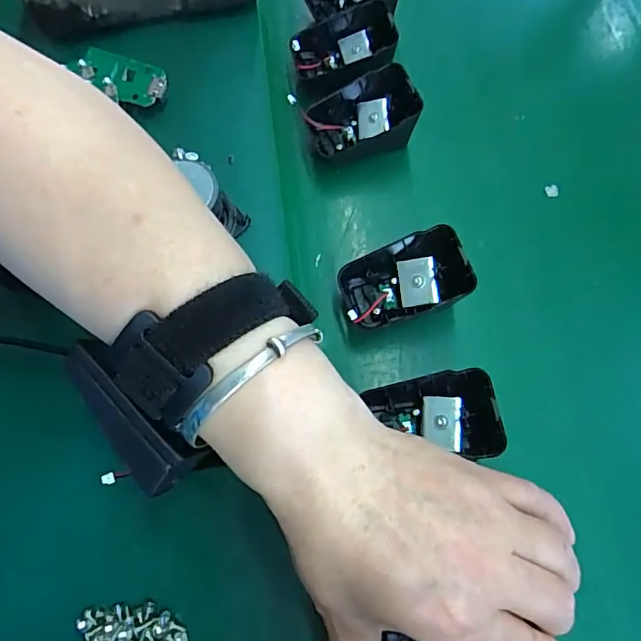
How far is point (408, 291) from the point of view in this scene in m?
0.290

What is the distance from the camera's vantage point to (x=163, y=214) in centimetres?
18.0

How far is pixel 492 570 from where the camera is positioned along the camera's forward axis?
0.579 feet

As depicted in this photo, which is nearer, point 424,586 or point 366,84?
point 424,586

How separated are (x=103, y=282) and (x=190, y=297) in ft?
0.100

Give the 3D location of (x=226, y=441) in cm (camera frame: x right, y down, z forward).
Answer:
(-3.4, 4.3, 18.1)

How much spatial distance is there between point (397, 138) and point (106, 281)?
21.8 centimetres

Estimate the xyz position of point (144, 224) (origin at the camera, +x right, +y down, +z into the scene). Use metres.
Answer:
(-0.061, -0.033, 0.176)

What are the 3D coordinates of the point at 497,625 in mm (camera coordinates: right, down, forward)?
(61, 106, 177)

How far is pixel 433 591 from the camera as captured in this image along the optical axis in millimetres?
168

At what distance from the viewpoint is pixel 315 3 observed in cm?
37.9

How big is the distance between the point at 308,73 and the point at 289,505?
287 millimetres

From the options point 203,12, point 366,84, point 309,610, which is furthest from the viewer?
point 203,12

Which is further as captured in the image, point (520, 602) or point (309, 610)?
point (309, 610)

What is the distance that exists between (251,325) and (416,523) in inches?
3.56

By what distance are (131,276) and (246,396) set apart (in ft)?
0.186

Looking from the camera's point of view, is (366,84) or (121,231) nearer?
(121,231)

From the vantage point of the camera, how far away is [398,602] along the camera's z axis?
0.169 meters

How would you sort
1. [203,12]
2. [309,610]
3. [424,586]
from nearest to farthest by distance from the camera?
1. [424,586]
2. [309,610]
3. [203,12]

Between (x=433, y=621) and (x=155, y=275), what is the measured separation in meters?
0.148

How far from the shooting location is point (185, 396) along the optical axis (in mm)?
177

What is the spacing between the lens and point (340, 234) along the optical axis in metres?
0.323

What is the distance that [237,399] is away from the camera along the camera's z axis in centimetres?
17.4
